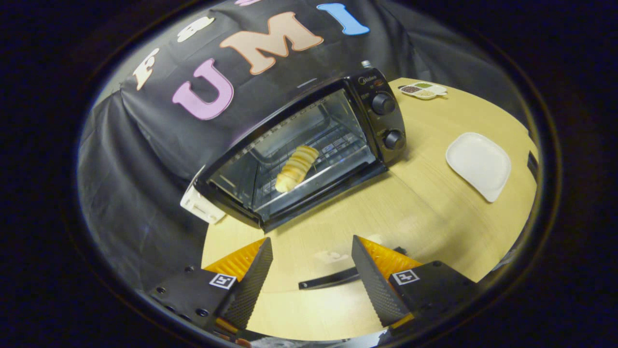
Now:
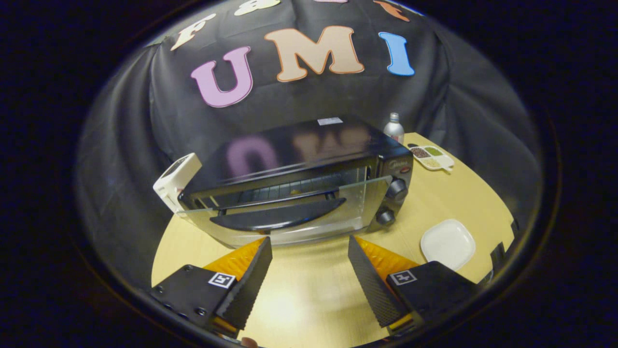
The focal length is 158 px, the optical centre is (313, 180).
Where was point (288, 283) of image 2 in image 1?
[325, 241]
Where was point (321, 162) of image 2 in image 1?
[298, 99]
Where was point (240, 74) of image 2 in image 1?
[217, 82]
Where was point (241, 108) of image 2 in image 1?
[233, 111]
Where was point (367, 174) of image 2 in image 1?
[348, 99]
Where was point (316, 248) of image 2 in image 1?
[342, 194]
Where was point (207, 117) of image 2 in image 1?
[207, 131]
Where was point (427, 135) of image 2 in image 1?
[414, 77]
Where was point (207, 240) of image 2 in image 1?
[241, 228]
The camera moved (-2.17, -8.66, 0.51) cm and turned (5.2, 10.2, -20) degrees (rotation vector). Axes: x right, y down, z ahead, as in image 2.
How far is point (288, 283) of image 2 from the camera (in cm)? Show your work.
In image 1: (325, 241)
Lens distortion: too large to triangulate
Estimated depth: about 23.2 cm
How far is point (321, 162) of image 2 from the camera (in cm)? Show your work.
In image 1: (298, 99)
Lens distortion: too large to triangulate
Estimated depth: about 18.4 cm
